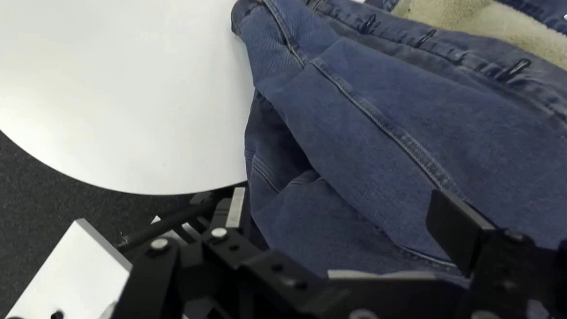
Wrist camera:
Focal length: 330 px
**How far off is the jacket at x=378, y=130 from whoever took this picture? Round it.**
roughly 33 cm

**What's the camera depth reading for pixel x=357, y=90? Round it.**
roughly 38 cm

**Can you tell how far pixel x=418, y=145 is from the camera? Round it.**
roughly 30 cm

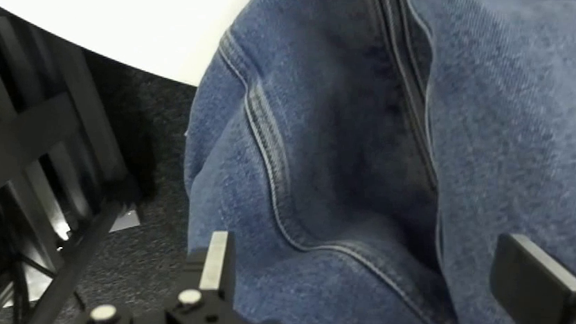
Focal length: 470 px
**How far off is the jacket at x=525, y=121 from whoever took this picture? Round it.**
roughly 19 cm

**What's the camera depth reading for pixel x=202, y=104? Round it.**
roughly 31 cm

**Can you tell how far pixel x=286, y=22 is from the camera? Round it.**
roughly 30 cm

